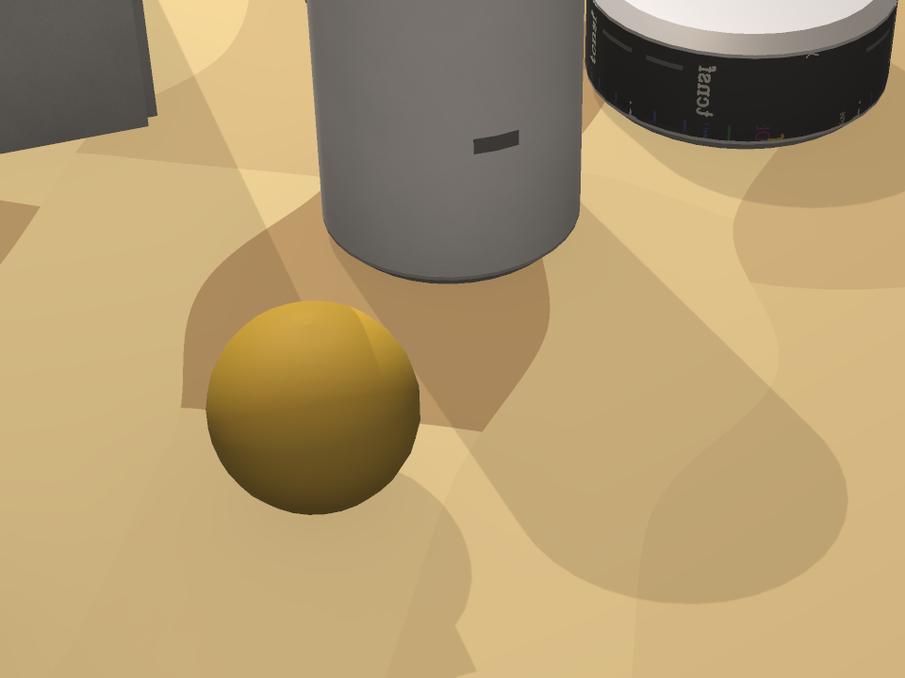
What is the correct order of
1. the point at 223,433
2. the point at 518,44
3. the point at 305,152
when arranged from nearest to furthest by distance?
the point at 223,433 < the point at 518,44 < the point at 305,152

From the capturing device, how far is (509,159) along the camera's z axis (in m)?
0.46

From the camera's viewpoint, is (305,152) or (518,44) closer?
(518,44)

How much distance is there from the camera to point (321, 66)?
46.1cm

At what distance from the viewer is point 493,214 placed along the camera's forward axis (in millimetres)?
467

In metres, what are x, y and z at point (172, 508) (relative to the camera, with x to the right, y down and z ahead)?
(-0.060, 0.036, 0.420)

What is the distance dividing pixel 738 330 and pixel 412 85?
9.7 centimetres

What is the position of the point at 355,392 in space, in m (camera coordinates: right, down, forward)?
(-0.019, 0.011, 0.391)

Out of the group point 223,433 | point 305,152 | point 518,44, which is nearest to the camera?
point 223,433

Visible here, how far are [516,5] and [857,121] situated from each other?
0.14m

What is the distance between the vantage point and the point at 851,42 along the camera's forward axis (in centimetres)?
51.4

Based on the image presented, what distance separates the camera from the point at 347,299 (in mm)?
478

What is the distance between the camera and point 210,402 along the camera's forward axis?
1.318 feet

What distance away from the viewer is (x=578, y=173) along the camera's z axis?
488 millimetres

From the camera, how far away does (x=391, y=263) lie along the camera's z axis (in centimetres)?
47.8

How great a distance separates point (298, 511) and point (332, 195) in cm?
10.5

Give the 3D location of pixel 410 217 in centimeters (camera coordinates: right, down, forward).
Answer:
(-1.0, -2.9, 46.8)

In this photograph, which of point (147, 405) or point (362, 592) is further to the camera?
point (147, 405)

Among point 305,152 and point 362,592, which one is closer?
point 362,592

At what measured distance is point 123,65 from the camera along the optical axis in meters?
0.53

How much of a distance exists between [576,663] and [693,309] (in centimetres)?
12.0

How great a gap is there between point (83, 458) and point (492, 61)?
12.7cm

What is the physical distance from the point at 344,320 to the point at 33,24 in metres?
0.17
